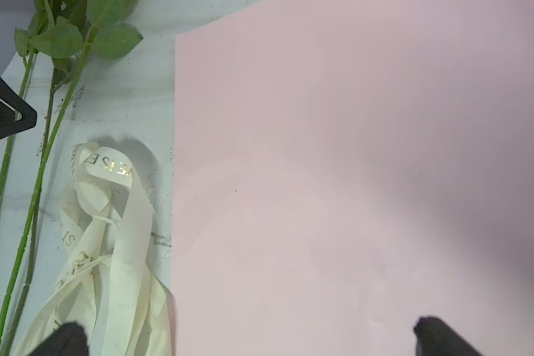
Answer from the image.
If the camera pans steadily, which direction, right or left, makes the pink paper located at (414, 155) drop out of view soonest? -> Left.
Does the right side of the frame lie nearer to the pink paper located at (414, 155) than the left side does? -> Yes.
